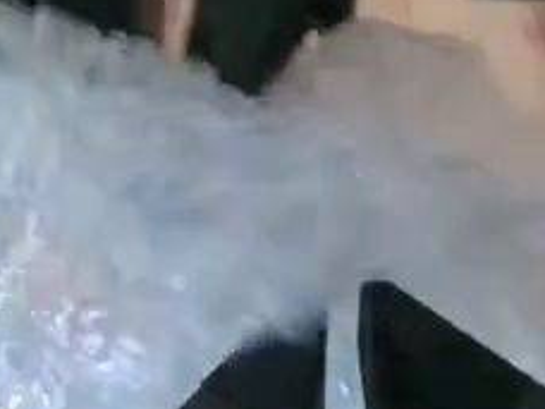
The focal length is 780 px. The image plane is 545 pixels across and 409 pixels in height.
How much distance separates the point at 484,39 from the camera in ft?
1.206

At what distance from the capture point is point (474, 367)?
77mm

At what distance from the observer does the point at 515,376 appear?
0.247 feet

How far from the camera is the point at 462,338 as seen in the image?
0.279 ft

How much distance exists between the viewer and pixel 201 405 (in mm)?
69

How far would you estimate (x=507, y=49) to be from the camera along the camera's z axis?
14.13 inches
